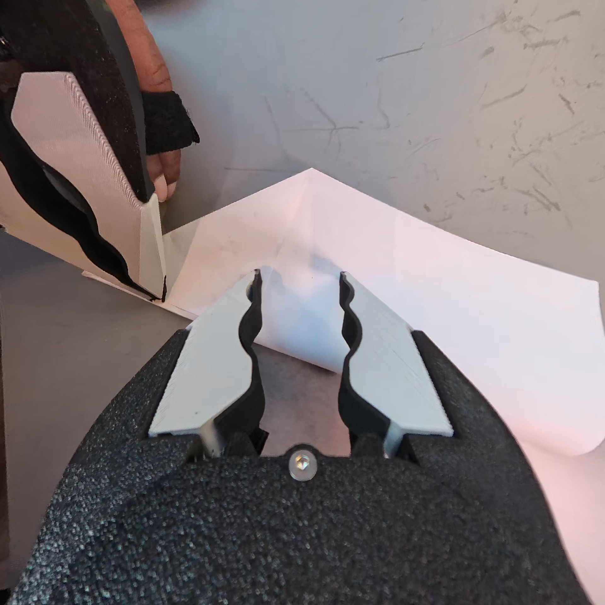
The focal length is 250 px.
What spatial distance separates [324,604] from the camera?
36 millimetres

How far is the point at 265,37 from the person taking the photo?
0.15 metres

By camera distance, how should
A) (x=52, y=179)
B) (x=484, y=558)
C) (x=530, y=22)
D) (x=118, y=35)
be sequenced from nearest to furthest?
1. (x=484, y=558)
2. (x=118, y=35)
3. (x=52, y=179)
4. (x=530, y=22)

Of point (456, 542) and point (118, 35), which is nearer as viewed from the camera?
point (456, 542)

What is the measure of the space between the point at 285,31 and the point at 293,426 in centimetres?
24.0

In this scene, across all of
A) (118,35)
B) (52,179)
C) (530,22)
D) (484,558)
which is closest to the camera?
(484,558)

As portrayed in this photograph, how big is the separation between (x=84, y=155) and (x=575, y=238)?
25.3cm

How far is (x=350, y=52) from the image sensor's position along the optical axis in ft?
0.50

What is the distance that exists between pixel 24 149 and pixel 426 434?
0.530 feet

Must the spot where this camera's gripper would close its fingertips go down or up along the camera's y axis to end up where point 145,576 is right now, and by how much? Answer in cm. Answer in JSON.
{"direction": "down", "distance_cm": 5.6}

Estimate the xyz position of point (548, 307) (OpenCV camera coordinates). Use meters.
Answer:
(0.153, 0.003, 0.157)

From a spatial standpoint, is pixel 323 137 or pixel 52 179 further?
pixel 323 137

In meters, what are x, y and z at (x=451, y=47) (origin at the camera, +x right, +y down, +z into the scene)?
(0.090, -0.154, 0.153)

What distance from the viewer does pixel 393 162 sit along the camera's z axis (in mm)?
155

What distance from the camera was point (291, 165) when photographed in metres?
0.15

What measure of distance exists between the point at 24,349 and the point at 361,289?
20.5 cm

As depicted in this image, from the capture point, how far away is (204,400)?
6.9 centimetres

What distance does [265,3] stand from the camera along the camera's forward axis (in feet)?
0.50

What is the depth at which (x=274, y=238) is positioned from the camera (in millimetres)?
156

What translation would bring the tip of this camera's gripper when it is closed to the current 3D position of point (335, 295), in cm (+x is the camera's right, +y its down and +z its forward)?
(2.0, 1.0, 0.4)

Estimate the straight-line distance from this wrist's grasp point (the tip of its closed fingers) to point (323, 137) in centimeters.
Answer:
8.7

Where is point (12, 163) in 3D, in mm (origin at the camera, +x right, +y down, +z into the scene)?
(-102, -49, 90)

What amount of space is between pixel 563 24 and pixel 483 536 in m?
0.27

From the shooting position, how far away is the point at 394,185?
0.15 meters

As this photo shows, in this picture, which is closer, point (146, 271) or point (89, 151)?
point (89, 151)

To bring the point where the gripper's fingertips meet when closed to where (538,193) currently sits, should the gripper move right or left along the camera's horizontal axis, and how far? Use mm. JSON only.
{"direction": "right", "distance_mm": 144}

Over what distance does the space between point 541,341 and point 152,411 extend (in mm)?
209
